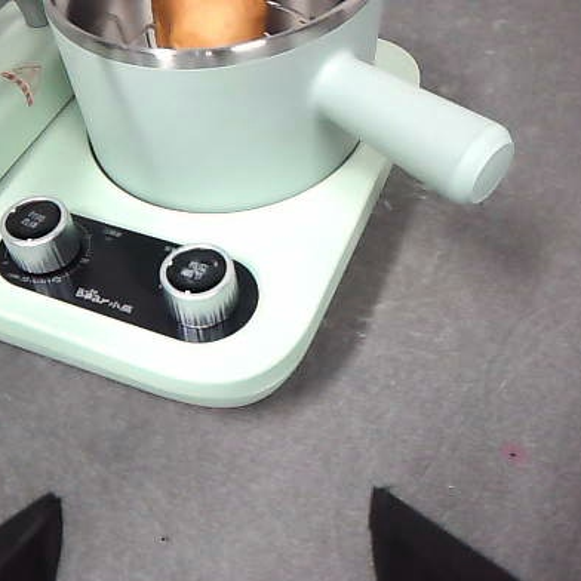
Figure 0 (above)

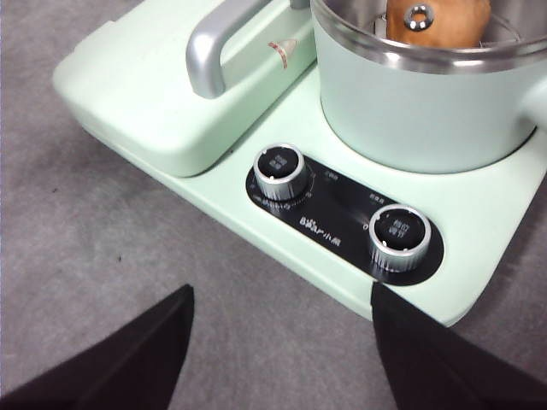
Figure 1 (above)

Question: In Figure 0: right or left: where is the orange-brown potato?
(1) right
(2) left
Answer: (2) left

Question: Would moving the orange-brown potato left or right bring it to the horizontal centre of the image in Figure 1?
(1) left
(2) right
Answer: (1) left

